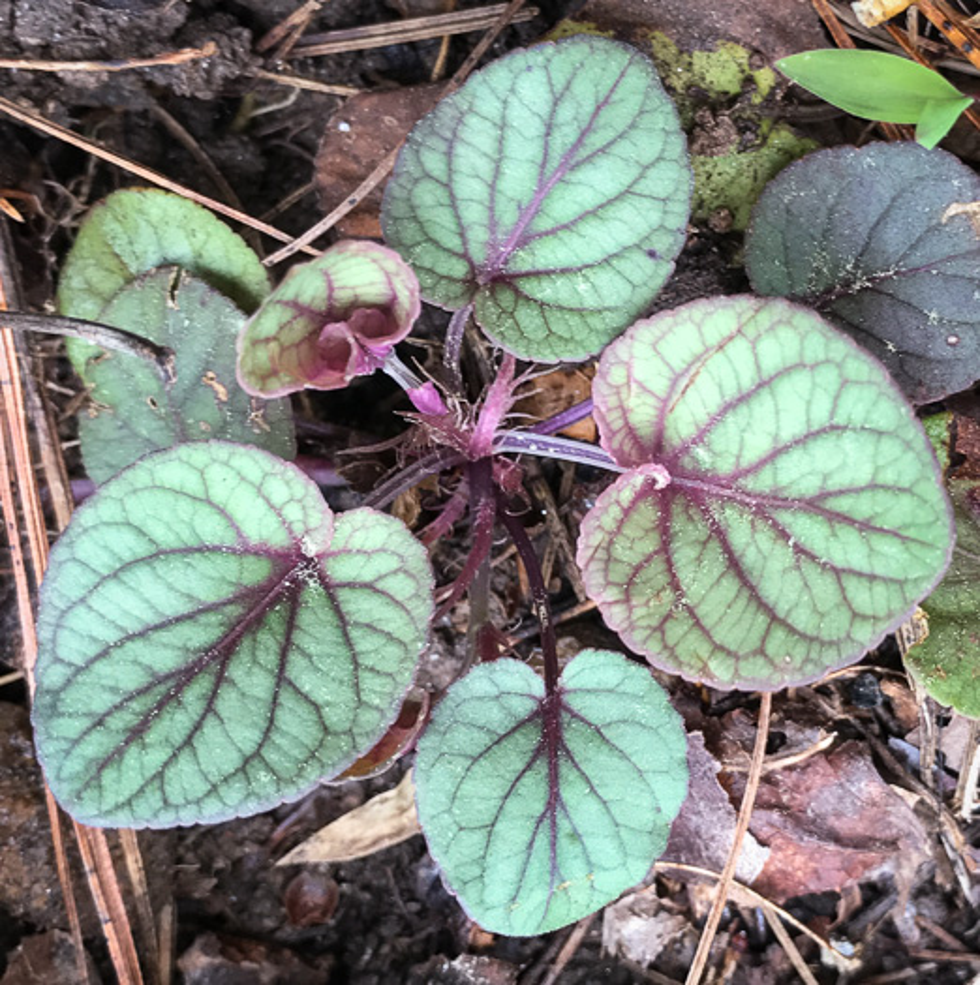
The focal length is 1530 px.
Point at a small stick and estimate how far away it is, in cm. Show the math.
Pixel: (759, 901)
Edges: (659, 860), (857, 963)
Span in the image = √((857 - 659)² + (963 - 860)²) = 223 px
Actual span ≈ 2.0 cm
Distance = focal length · actual span / span in the image = 1530 · 2.0 / 223 = 13.7 cm
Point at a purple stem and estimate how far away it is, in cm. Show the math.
Pixel: (535, 593)
Edges: (502, 496), (556, 691)
Span in the image = √((556 - 502)² + (691 - 496)²) = 202 px
Actual span ≈ 1.7 cm
Distance = focal length · actual span / span in the image = 1530 · 1.7 / 202 = 12.9 cm
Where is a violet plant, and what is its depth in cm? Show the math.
Pixel: (342, 608)
Edges: (57, 788), (815, 316)
Span in the image = √((815 - 57)² + (788 - 316)²) = 893 px
Actual span ≈ 6.6 cm
Distance = focal length · actual span / span in the image = 1530 · 6.6 / 893 = 11.3 cm
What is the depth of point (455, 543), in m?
0.139
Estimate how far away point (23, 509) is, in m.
0.133
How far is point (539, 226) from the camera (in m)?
0.120
